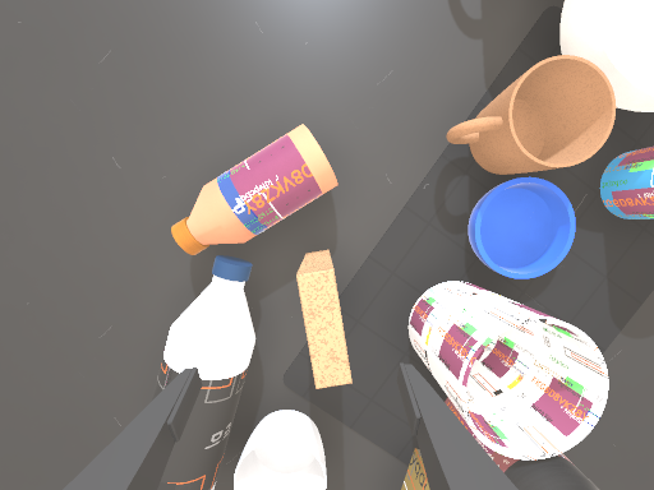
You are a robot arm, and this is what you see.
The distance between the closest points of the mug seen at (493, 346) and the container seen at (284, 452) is 12 centimetres.
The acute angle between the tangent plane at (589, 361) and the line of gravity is 0°.
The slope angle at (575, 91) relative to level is 86°.
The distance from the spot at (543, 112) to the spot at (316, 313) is 27 centimetres.
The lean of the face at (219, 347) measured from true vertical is 55°.
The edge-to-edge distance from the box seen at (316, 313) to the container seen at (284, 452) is 9 centimetres.
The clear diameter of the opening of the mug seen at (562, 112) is 7 centimetres.
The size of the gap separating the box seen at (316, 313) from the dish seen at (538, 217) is 13 centimetres.
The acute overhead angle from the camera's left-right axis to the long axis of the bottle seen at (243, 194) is 32°.
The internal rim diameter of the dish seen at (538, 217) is 8 centimetres.
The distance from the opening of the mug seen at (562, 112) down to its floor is 6 centimetres.
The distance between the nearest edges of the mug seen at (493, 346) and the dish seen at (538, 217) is 2 centimetres.
